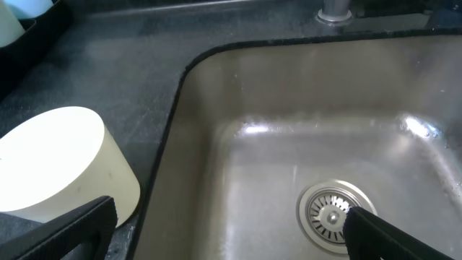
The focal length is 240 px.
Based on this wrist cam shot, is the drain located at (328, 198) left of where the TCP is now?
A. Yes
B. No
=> B
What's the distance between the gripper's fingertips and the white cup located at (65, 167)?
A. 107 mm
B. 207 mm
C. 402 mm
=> A
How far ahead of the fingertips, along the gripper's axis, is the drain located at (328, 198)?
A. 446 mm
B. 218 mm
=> B
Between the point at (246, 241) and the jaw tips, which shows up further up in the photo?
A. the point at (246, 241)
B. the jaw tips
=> B
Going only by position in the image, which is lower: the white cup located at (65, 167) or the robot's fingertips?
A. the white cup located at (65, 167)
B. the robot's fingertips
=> B
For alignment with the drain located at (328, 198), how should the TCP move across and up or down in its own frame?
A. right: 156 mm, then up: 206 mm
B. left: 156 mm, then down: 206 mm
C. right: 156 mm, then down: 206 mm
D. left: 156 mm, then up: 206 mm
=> C
